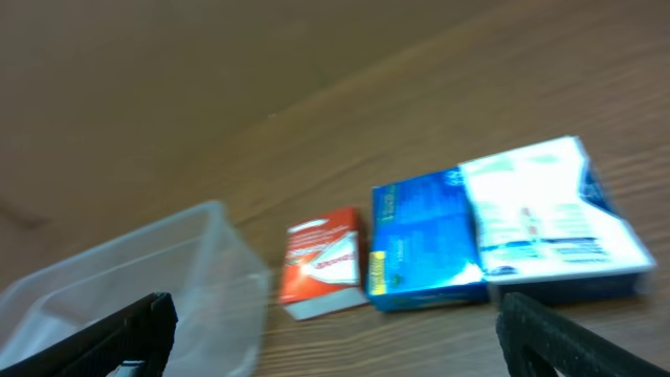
Question: After a quarter turn to the right, which edge would the container at pixel (x=184, y=257) be closer to, the bottom or top?
Answer: top

Question: A card covers exactly one half of the image, left or right. Which half must it be if the part of the container at pixel (x=184, y=257) is showing?
Answer: right

